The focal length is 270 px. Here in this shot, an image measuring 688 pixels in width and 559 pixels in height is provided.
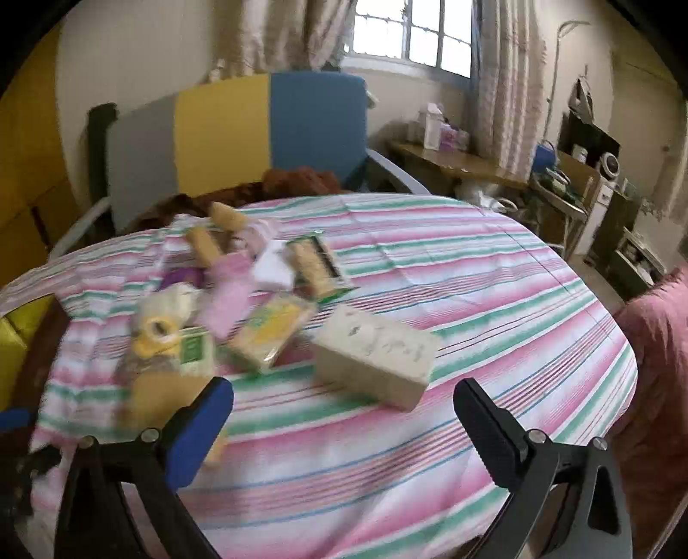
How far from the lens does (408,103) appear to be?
105.9 centimetres

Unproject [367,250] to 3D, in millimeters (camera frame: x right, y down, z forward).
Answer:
(39, -78, 403)

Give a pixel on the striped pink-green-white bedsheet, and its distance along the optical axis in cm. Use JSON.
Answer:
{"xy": [473, 275], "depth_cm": 37.6}

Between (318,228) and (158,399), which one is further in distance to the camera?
(318,228)

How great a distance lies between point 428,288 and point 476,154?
4.284 ft

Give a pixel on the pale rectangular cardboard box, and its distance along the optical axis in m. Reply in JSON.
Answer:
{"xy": [373, 357], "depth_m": 0.201}

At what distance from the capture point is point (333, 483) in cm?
16.7

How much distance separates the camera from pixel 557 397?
21.5 centimetres

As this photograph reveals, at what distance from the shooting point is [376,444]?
0.193 meters

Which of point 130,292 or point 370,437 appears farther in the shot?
point 130,292

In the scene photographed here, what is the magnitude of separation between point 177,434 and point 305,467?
0.144m

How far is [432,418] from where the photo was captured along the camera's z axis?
0.210 metres

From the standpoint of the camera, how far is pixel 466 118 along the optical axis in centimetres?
112.7

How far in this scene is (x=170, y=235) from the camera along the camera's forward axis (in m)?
0.391

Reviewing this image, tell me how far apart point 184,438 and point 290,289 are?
0.875ft

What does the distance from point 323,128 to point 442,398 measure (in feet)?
3.196

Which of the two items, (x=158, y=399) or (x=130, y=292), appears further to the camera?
(x=130, y=292)

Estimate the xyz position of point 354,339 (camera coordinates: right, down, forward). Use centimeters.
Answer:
(0.9, 3.2, 21.3)

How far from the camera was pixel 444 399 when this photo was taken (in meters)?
0.224
